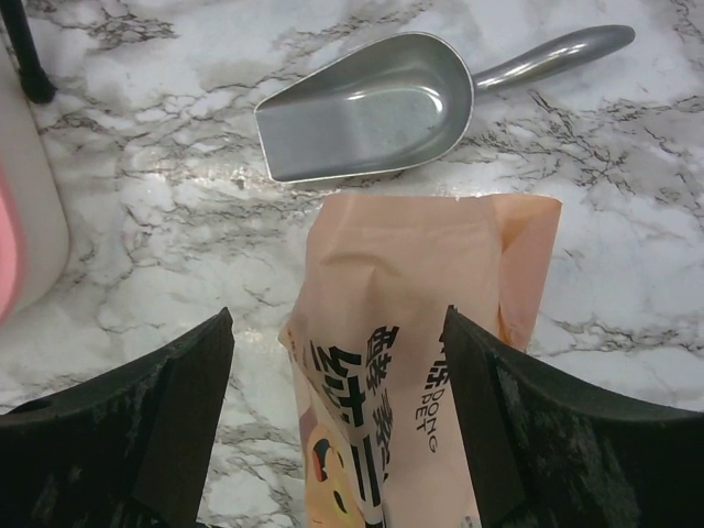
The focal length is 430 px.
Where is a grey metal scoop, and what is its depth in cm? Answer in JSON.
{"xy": [387, 109], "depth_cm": 30.1}
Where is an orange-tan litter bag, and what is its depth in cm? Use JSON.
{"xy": [389, 259], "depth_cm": 14.5}
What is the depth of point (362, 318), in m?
0.14
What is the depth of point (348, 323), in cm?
13.9
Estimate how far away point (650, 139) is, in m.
0.28
